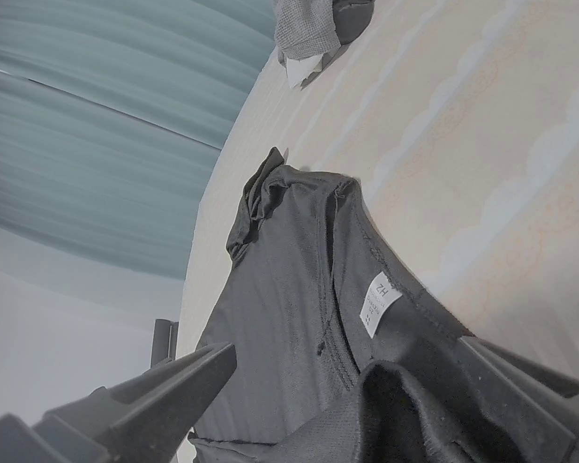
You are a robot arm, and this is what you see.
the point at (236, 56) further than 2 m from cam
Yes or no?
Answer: No.
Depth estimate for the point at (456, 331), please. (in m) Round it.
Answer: 0.08 m.
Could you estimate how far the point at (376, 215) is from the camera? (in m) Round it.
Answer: 0.14 m.
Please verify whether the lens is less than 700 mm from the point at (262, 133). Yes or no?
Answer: Yes.
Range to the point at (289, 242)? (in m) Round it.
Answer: 0.23 m.
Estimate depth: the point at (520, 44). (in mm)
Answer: 68 mm.
